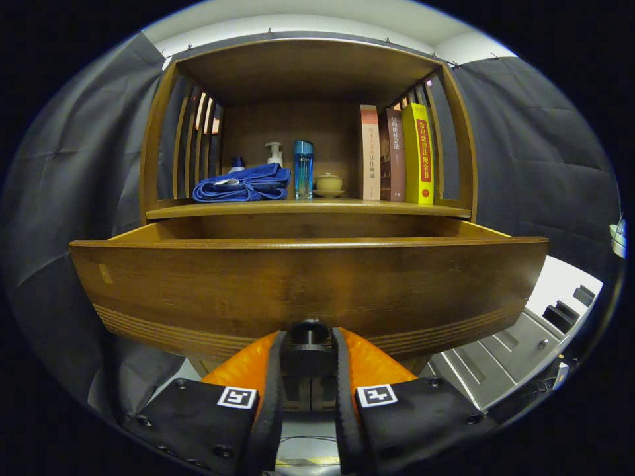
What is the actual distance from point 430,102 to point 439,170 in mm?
204

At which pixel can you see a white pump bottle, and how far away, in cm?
(274, 153), 57.6 cm

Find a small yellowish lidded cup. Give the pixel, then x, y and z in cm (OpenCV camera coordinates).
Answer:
(329, 184), at (3.3, -16.2, 55.8)

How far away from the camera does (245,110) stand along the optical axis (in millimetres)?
562

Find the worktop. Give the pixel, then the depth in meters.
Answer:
[307, 209], 0.288 meters

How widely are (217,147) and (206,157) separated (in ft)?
0.31

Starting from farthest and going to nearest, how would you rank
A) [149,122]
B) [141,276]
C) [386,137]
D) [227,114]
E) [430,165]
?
[227,114] > [386,137] > [430,165] > [149,122] > [141,276]

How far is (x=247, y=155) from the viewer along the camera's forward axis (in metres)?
0.60

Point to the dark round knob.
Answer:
[309,328]

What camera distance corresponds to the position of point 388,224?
1.279 feet

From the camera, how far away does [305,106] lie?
1.885ft

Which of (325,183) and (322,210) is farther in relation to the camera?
(325,183)

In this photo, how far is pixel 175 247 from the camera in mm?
138

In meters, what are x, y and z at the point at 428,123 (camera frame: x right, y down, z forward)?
(0.257, -0.305, 0.383)

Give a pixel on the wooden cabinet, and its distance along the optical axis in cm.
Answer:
(153, 132), 24.5 cm

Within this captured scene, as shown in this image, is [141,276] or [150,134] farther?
[150,134]

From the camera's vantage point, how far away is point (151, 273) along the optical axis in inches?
5.53

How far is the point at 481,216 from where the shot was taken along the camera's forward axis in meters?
1.02

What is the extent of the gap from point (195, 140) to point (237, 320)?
50.8cm

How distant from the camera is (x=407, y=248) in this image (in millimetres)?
144

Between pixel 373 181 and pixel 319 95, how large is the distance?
0.38 meters

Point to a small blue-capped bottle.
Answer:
(237, 163)

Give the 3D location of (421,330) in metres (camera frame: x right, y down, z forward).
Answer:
(0.095, 0.094, 0.163)
